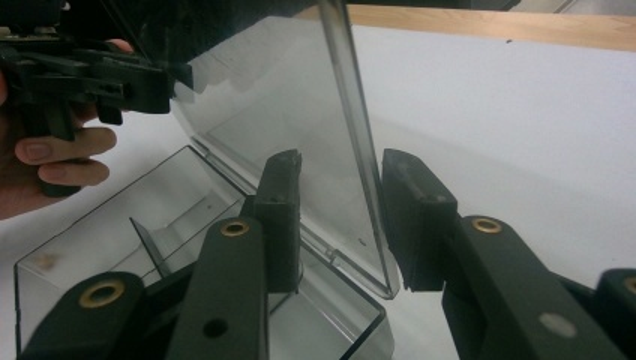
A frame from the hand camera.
Query: Roughly how far is point column 605, row 207 from point column 185, row 251 in the actual scene in inches? Reply in plain English.
Result: The Euclidean distance from point column 605, row 207 to point column 185, row 251 measures 9.3 inches.
Query: What is the depth value of point column 563, row 77 in inches? Reply in plain English.
Result: The depth of point column 563, row 77 is 9.3 inches.
Query: Between point column 312, row 324 and point column 17, row 95, which is nearer the lens? Reply in plain English.
Result: In the depth comparison of point column 17, row 95 and point column 312, row 324, the closer one is point column 312, row 324.
Query: Depth ordering question: point column 492, row 228 in front of point column 185, row 251 relative to the camera? (Y/N)
Result: Y.
Query: is point column 605, row 207 further away than 4 inches from cam
(Y/N)
Result: Y.
